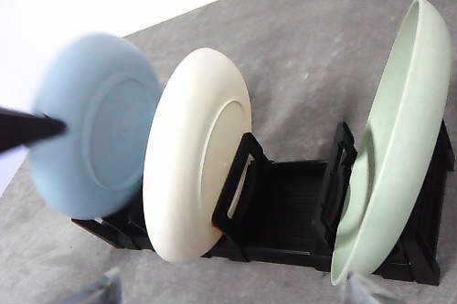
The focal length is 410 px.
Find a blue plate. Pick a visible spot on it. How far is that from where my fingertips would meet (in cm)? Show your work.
Where the fingertips would meet: at (233, 283), depth ≈ 13.4 cm
Blue plate: at (100, 87), depth ≈ 37.5 cm
Ahead = object depth - fingertip depth = 37.5 - 13.4 = 24.1 cm
Right of the fingertips ≈ -12.1 cm
Down from the fingertips ≈ -13.2 cm
Straight-line distance = sqrt(ahead^2 + right^2 + down^2) = sqrt(24.1^2 + (-12.1)^2 + (-13.2)^2) = 30.0 cm
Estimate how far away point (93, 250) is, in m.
0.586
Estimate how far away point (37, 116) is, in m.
0.336
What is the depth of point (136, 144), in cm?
43.6
